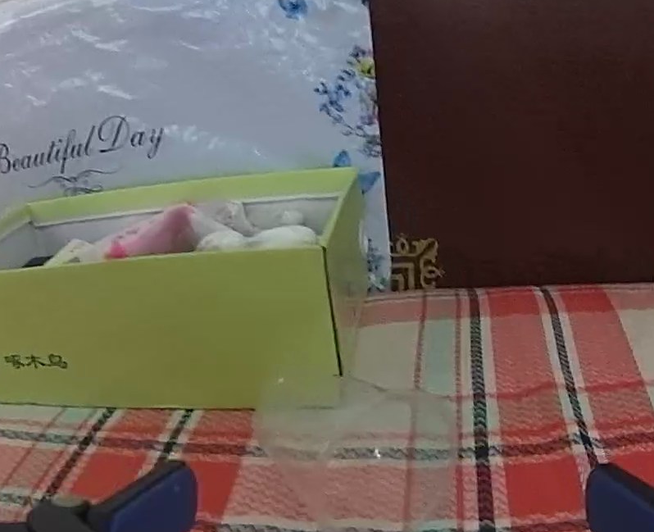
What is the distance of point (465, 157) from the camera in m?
0.410

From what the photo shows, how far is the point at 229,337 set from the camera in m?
0.297

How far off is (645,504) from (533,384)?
217 millimetres

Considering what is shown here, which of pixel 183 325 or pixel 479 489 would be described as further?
pixel 183 325

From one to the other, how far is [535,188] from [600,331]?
11.9cm

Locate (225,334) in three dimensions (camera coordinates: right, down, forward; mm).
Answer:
(-50, 33, 297)

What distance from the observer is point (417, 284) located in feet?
1.467

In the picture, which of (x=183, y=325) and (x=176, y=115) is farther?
(x=176, y=115)

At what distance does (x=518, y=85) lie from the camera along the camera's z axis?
1.275 ft

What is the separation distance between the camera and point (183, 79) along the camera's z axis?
417 millimetres

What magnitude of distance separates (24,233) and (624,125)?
0.466 metres

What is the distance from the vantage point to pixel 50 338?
31.5 centimetres

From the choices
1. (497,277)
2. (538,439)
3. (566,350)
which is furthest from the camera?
(497,277)

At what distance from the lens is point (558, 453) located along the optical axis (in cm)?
25.5

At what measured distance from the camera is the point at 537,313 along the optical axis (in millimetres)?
370

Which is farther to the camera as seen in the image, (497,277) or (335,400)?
(497,277)

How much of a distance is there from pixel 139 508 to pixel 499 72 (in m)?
0.367

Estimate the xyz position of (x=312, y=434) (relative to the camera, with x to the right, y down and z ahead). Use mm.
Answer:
(-8, 82, 291)

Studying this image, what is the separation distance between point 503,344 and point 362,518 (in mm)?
151

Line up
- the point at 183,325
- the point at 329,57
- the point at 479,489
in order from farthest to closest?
the point at 329,57, the point at 183,325, the point at 479,489

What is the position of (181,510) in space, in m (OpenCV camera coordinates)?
(-0.031, 0.050, 0.118)

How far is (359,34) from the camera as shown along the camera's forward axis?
392 mm

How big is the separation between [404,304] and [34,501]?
263 millimetres
